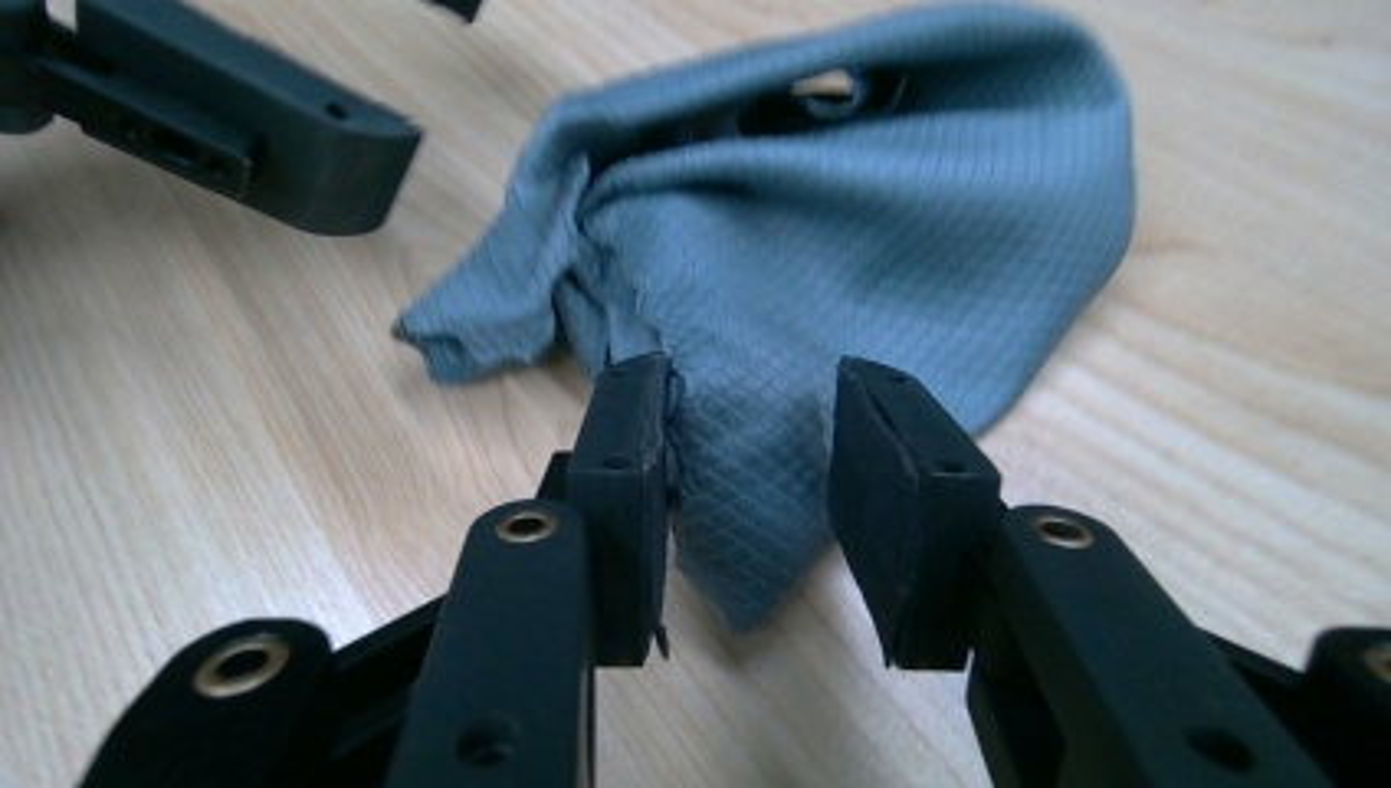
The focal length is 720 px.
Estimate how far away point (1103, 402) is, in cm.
13.4
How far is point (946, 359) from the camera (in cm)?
12.5
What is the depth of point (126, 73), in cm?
9.2
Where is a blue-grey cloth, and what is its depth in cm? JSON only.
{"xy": [759, 221], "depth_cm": 12.8}
